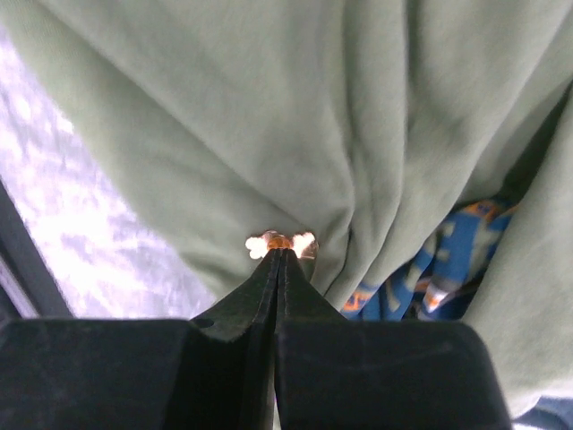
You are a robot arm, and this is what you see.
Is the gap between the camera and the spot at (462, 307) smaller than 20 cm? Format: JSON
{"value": true}
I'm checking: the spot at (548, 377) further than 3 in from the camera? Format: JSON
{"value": true}
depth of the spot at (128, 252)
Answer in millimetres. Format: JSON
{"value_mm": 159}
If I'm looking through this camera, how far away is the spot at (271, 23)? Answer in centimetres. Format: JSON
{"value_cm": 9.4}
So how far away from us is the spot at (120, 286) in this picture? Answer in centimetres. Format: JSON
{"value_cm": 17.1}
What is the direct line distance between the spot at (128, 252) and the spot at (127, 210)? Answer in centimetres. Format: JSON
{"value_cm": 2.3}
